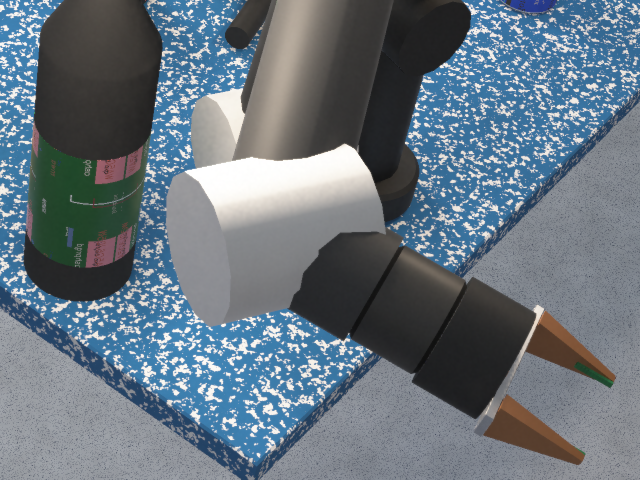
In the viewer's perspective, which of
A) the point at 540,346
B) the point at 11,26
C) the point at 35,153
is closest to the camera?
the point at 540,346

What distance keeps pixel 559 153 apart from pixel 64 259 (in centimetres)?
50.2

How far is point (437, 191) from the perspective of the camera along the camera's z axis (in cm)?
155.5

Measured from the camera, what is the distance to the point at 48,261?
136.9cm

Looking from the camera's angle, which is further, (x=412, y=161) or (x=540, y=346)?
(x=412, y=161)

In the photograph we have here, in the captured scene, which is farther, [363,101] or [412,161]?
[412,161]

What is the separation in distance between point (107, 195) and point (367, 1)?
11.88 inches

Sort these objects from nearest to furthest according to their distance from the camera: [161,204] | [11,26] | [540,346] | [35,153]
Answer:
[540,346] < [35,153] < [161,204] < [11,26]

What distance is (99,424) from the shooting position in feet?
7.49

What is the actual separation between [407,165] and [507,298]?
0.48 meters

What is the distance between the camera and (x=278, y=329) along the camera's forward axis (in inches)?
55.47

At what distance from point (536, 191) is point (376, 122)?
0.674 feet

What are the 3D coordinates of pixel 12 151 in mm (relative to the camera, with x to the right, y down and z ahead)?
(-263, -76, 1499)

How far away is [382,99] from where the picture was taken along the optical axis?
143.2 cm

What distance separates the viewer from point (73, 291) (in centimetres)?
138.5

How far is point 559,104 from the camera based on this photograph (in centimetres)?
167.0

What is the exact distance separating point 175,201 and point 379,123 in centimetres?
41.5

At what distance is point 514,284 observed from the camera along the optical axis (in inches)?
102.04

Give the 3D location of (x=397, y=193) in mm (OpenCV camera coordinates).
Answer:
(66, -40, 1495)

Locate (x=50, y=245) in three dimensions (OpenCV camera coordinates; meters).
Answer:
(-0.208, 0.004, 1.355)

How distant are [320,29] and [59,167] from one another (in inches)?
11.47

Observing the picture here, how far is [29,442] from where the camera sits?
2243mm

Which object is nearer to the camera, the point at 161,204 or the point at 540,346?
the point at 540,346
